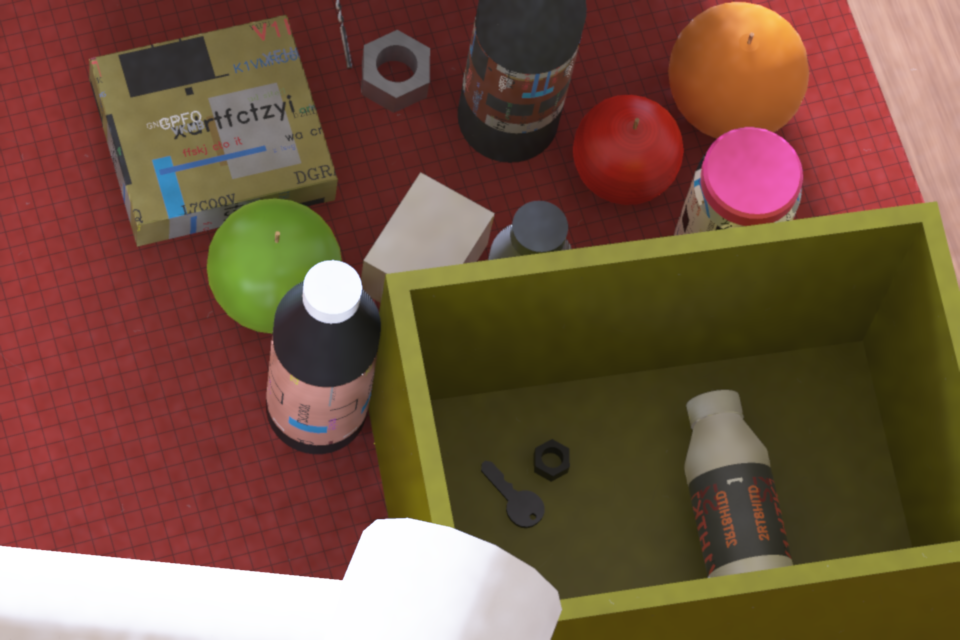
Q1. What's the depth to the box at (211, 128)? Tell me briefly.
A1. 2.02 m.

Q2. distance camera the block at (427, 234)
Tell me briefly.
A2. 1.99 m, roughly.

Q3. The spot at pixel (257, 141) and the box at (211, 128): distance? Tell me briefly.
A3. Estimated: 0.03 m.

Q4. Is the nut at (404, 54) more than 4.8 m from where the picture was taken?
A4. no

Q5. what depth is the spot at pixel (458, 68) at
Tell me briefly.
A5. Roughly 2.08 m.

